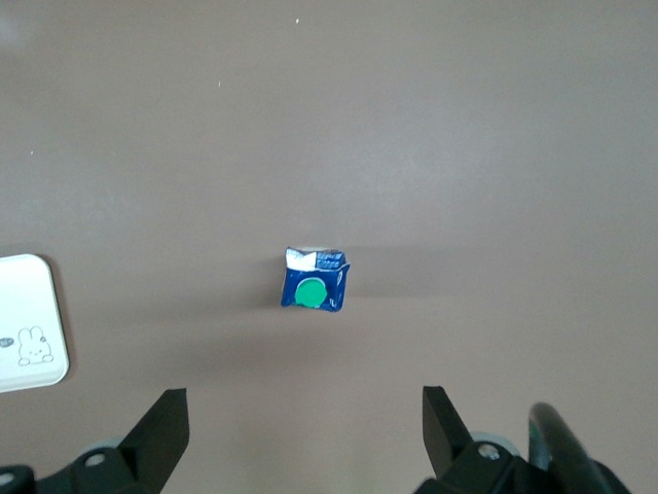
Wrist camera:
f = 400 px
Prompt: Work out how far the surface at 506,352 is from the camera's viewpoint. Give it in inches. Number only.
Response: 25.4

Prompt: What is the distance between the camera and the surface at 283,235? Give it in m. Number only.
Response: 0.638

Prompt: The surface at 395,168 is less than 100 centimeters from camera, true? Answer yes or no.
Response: yes

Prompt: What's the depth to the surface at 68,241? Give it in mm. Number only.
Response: 644

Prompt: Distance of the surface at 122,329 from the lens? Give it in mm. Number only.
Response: 653

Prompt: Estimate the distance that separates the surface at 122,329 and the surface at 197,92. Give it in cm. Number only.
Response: 40.5

